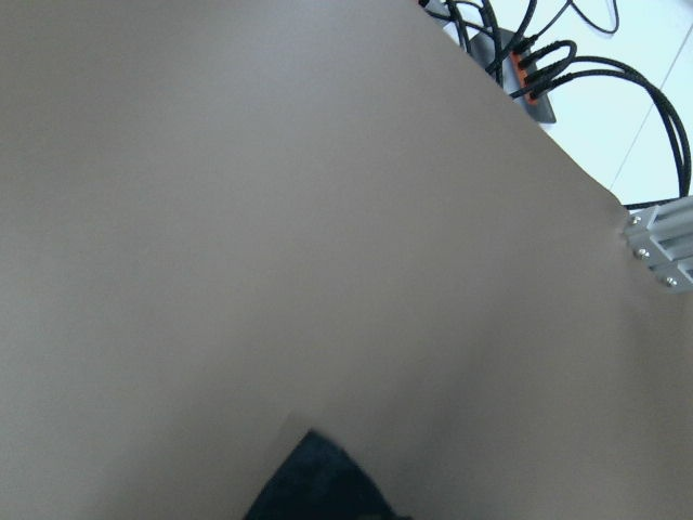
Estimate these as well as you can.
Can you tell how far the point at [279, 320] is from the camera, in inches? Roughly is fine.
About 12 inches.
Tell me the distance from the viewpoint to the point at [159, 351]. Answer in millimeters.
About 284 millimeters.
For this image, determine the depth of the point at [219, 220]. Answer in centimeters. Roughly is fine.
About 31 centimeters.
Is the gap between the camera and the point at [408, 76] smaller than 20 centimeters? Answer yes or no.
No.
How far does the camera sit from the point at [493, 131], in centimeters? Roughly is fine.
About 40 centimeters.
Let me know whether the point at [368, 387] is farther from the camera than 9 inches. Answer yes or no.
Yes.
